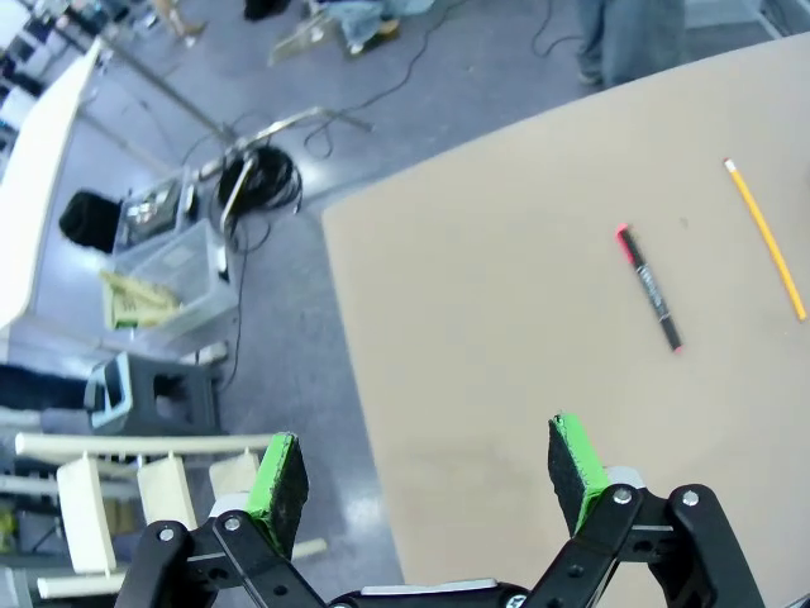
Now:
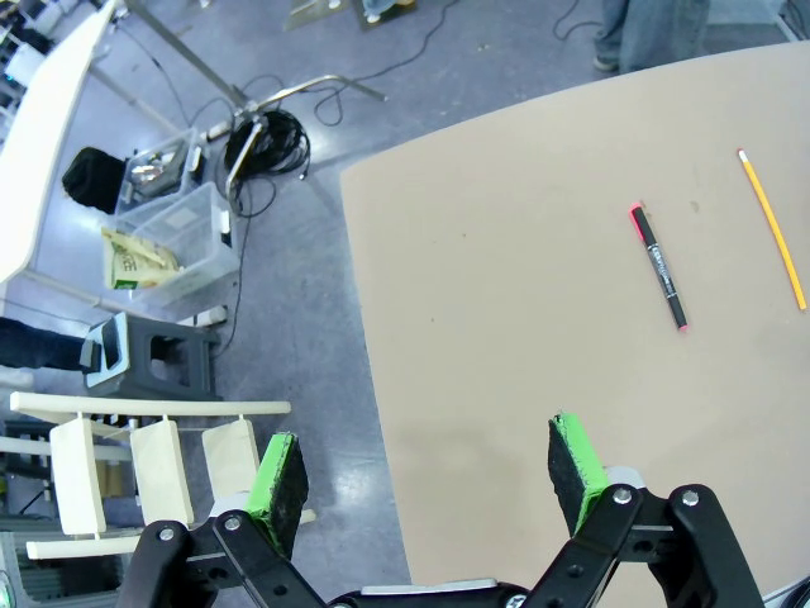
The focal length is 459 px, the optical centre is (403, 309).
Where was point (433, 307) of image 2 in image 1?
[426, 342]
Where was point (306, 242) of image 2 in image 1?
[303, 276]
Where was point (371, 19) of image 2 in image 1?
[354, 49]
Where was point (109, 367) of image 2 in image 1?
[113, 407]
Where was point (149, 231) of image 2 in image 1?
[147, 271]
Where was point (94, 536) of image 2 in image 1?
[104, 573]
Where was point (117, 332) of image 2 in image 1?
[119, 372]
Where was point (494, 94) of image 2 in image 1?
[481, 117]
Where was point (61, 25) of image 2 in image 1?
[51, 69]
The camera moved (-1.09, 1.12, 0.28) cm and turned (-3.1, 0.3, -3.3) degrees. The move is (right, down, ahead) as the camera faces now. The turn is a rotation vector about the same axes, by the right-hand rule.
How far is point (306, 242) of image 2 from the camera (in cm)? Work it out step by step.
Same point in image 1: (303, 276)
Lens distortion: small
Without the rotation = (303, 276) rotated by (3.1, -0.3, 3.3) degrees = (303, 245)
Shift in x = 303 - 306 = -3 px, too small to triangulate
Depth ≈ 165.8 cm
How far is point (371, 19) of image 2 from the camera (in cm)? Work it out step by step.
Same point in image 1: (354, 49)
Lens distortion: too large to triangulate
Depth ≈ 184.6 cm
